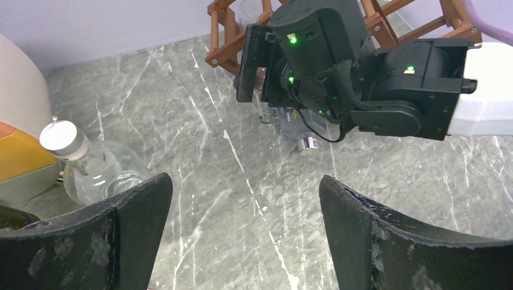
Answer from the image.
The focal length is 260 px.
Operator: Asked to hand over the left-hand one of the two as seen in the picture, which would you give, the bottle located at (x=106, y=169) or the silver cap located at (x=307, y=144)?
Robot: the bottle
Operator: In a horizontally flipped copy of this photo, is the bottle located at (x=106, y=169) to the left or right of the silver cap located at (x=307, y=144)?
Robot: right
